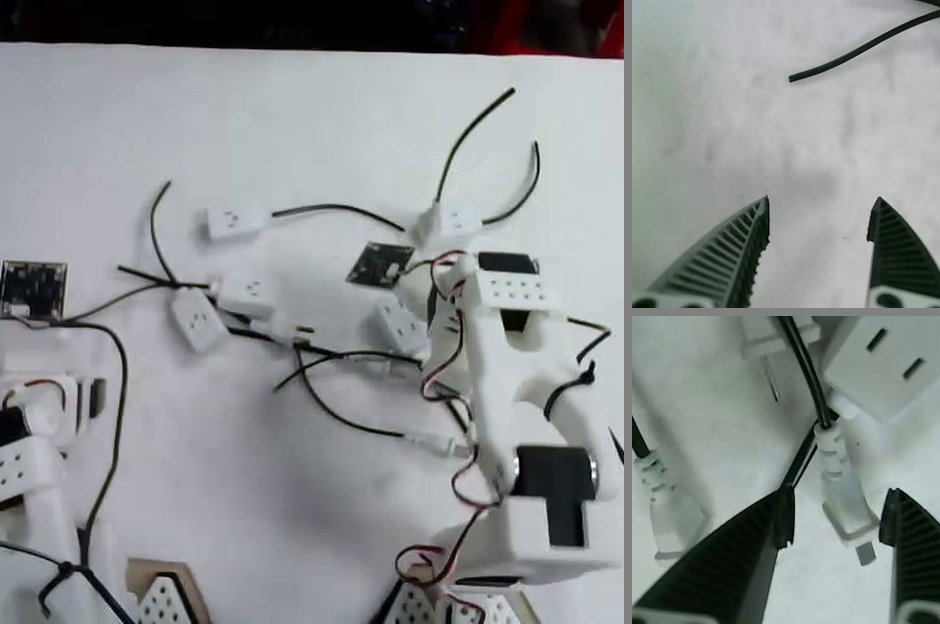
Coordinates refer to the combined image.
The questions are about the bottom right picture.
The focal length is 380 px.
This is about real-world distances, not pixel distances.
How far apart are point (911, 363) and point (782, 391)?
0.051 metres

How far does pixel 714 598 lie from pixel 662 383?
0.284 ft

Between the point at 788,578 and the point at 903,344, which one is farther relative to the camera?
the point at 788,578

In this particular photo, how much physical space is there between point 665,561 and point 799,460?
0.208ft

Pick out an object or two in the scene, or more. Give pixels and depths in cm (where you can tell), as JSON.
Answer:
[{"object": "white outlet block", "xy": [922, 327], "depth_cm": 10.0}, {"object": "black cable", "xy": [796, 344]}]

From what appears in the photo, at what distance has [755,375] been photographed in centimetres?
13.8

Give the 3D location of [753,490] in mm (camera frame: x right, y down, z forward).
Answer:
(-14, 9, 164)

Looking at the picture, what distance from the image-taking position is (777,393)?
0.140 meters

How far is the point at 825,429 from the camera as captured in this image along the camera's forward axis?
0.130 meters

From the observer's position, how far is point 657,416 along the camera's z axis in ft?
0.495

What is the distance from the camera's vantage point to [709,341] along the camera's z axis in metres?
0.134

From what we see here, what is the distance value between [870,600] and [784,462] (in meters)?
0.088

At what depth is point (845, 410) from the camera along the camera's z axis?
5.08 inches

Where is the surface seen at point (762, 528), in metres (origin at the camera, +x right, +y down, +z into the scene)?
(-0.007, 0.017, 0.115)

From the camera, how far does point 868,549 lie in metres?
0.153

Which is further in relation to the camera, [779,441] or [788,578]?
[788,578]

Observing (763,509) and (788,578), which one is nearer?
(763,509)

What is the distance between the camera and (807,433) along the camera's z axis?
0.484ft
